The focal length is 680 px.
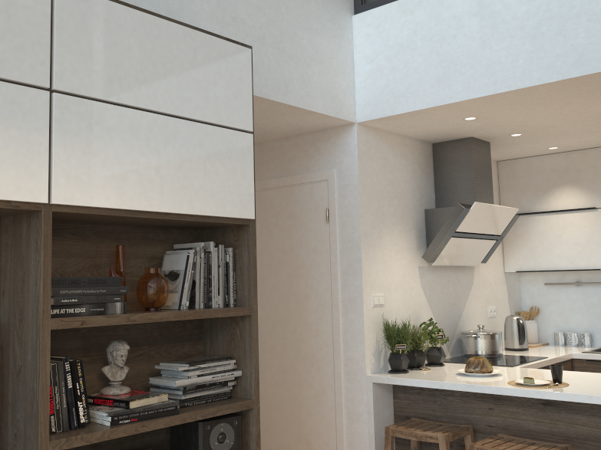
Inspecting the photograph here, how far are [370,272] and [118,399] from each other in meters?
2.10

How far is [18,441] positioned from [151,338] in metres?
0.77

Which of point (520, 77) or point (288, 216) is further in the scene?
point (288, 216)

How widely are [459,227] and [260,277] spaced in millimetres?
1390

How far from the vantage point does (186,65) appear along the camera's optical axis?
274 centimetres

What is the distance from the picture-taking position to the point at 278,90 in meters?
3.71

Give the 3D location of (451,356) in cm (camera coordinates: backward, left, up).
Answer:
(-499, -108, -94)

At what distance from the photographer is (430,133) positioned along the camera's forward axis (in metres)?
4.65

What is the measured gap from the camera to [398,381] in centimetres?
401

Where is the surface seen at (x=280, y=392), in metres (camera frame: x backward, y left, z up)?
(-4.57, 0.13, -1.12)

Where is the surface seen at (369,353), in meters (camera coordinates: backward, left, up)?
(-4.19, -0.42, -0.78)

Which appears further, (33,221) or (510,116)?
(510,116)

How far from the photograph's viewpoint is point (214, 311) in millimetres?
2785

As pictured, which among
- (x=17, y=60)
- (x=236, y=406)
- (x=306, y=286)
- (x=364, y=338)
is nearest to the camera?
(x=17, y=60)

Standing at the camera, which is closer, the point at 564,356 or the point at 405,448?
the point at 405,448

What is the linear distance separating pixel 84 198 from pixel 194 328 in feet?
3.29

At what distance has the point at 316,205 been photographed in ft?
14.6

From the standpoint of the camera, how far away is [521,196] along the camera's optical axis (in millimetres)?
5734

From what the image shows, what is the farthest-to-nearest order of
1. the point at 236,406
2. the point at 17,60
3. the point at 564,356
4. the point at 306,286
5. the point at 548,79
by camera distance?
the point at 564,356 > the point at 306,286 > the point at 548,79 > the point at 236,406 > the point at 17,60

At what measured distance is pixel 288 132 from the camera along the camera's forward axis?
14.7 feet

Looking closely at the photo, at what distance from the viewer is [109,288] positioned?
2.46 m

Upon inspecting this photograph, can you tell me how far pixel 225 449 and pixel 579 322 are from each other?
12.7 ft

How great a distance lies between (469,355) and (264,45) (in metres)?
2.67
